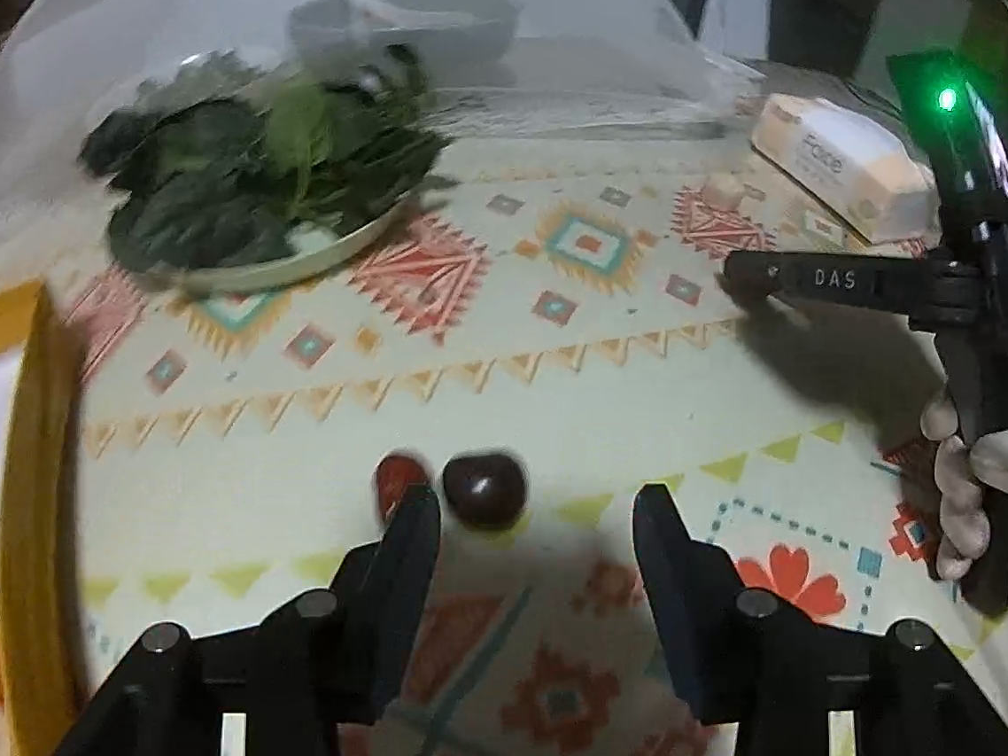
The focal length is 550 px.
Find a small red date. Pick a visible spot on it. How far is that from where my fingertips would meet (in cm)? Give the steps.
Where the fingertips would meet: pixel (536, 499), depth ≈ 13.1 cm
Small red date: pixel (402, 470), depth ≈ 16.9 cm
Ahead = object depth − fingertip depth = 16.9 − 13.1 = 3.8 cm
Right of the fingertips ≈ -4.3 cm
Down from the fingertips ≈ 0.1 cm
Distance = √(ahead² + right² + down²) = √(3.8² + (-4.3)² + 0.1²) = 5.7 cm
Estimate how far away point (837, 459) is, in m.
0.210
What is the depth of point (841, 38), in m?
1.199
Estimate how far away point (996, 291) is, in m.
0.125
